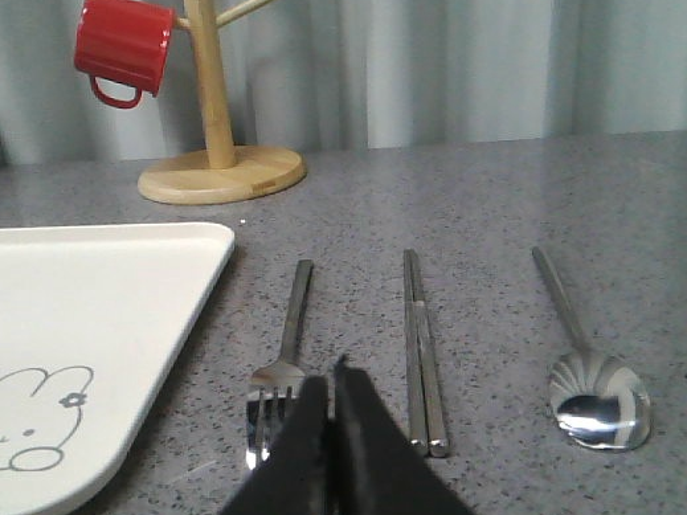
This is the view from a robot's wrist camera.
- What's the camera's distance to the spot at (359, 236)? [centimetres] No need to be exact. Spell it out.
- Forty-five centimetres.
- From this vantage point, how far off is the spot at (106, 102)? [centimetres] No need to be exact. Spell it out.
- Fifty-four centimetres.
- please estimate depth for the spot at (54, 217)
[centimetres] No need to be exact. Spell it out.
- Fifty-one centimetres.
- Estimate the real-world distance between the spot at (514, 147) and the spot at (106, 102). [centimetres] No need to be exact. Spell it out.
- Thirty-seven centimetres.
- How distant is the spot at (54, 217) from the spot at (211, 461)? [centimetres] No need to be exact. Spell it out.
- Thirty-four centimetres.
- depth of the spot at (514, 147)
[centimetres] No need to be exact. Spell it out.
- Sixty-two centimetres.
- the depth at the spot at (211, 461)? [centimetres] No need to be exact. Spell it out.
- Twenty-five centimetres.
